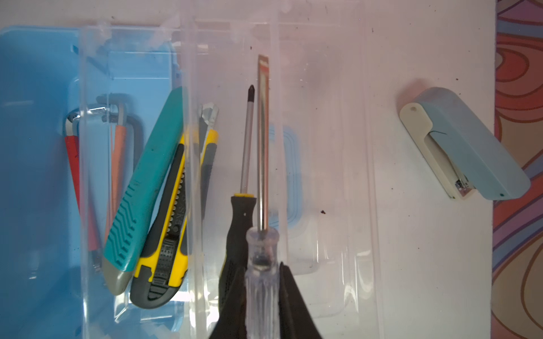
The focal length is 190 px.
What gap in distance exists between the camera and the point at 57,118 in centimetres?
21.6

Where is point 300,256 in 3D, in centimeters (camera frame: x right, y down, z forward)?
(5.3, 10.9, 25.3)

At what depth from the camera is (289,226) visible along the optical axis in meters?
0.25

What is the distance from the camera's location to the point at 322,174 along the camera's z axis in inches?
10.24

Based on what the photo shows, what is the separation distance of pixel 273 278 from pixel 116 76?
283 millimetres

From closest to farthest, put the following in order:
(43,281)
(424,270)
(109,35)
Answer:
(109,35) → (43,281) → (424,270)

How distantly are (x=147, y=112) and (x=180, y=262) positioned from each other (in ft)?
0.59

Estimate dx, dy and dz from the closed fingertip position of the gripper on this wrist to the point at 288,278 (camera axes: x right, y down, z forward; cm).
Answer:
(1.2, -1.0, -1.8)

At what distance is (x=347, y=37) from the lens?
272 mm

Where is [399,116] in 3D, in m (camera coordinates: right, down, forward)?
(0.198, -0.070, 0.270)

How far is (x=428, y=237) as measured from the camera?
271 millimetres

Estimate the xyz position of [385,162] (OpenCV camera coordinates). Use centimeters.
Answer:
(17.7, -0.8, 27.0)

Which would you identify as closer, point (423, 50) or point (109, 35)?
point (109, 35)

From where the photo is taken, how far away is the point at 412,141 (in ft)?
0.90

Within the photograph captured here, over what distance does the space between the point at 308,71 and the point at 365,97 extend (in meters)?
0.09

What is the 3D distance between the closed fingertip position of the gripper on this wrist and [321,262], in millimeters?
193

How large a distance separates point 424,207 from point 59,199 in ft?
1.54

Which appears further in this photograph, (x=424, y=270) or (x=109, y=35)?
(x=424, y=270)

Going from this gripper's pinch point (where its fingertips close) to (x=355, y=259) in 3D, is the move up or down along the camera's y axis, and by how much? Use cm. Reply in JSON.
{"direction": "down", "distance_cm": 6.6}

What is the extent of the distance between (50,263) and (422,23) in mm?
561

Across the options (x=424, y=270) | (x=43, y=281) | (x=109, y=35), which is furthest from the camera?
(x=424, y=270)

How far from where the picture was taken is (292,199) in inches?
10.02

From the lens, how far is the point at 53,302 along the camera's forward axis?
20.2cm

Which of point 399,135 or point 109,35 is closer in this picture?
point 109,35

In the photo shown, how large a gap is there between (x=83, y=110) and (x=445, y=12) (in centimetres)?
52.4

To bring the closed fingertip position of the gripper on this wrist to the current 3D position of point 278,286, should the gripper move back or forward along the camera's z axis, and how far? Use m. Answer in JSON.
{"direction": "back", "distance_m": 0.019}

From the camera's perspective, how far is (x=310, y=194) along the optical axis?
10.13 inches
